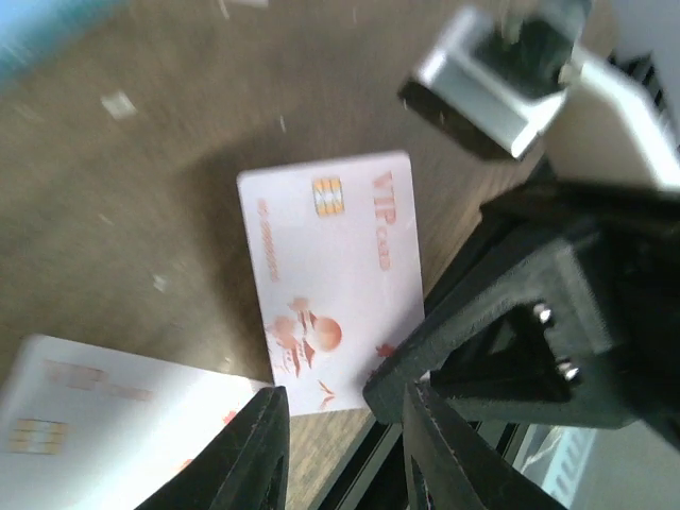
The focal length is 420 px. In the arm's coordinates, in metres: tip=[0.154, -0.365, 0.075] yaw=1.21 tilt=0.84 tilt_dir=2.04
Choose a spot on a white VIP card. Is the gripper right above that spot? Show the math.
White VIP card: at (332, 233)
Spot straight below the gripper: (230, 377)
Error right in the image: about 0.017 m
Error up in the image: about 0.049 m
Image right, in the arm's axes = (cos(yaw), sin(yaw)) = (cos(1.21), sin(1.21)) = (0.353, 0.936)
Image up, in the arm's axes = (-sin(yaw), cos(yaw)) = (-0.936, 0.353)
Move = error right * image right + error up * image up = 0.017 * (0.353, 0.936) + 0.049 * (-0.936, 0.353) = (-0.040, 0.033) m
Goal = tip + move = (0.154, -0.365) + (-0.040, 0.033) = (0.114, -0.332) m
Length of the move = sqrt((-0.040)^2 + 0.033^2) = 0.052 m
Lined up (within 0.02 m)? 0.052 >= 0.02, so no
